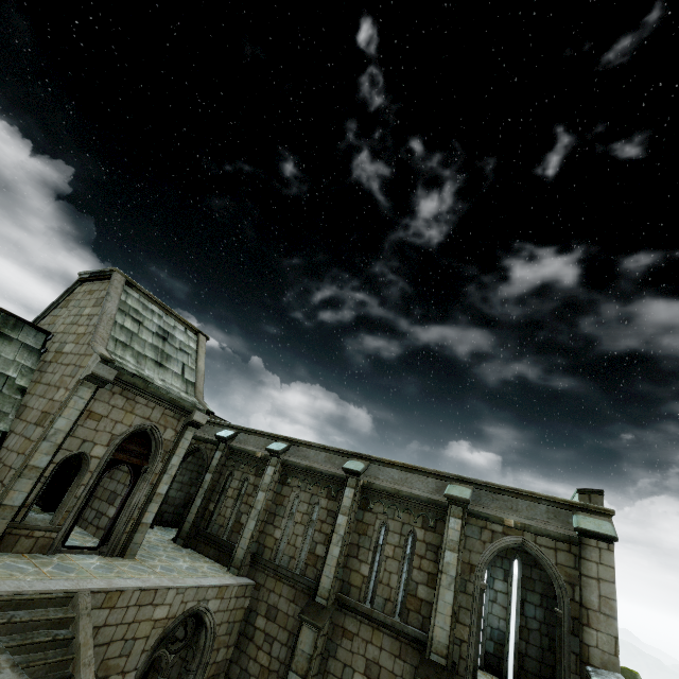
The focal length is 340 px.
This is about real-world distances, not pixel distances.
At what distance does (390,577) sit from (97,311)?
42.1ft

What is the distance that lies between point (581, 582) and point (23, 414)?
15620 millimetres

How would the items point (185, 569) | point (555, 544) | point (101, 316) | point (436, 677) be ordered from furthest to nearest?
point (185, 569) → point (101, 316) → point (555, 544) → point (436, 677)

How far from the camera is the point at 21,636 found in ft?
20.8

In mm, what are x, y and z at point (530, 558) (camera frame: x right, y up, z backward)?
(6747, -7719, -11961)

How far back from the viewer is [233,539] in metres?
13.6

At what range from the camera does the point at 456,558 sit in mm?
10008

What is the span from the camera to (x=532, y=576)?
38.4ft

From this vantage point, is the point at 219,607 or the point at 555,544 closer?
the point at 555,544

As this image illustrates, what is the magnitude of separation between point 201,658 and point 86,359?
9.80 meters

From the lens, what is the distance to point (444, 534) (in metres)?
10.5

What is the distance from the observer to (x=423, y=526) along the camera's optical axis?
11.1 m

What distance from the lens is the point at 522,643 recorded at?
36.0ft

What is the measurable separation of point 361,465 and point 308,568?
12.9ft

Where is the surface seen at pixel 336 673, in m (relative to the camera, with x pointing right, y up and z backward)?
(-0.08, -9.87, -10.05)

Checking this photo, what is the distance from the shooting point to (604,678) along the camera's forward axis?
700 cm

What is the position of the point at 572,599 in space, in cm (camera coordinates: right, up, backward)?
(598, -668, -871)

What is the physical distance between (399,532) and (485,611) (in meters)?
4.25

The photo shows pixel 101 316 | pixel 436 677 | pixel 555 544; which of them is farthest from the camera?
pixel 101 316

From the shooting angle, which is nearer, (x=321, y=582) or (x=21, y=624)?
(x=21, y=624)

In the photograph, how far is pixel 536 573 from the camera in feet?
38.4

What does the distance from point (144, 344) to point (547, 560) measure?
14038 mm

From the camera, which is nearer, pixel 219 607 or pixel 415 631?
pixel 415 631
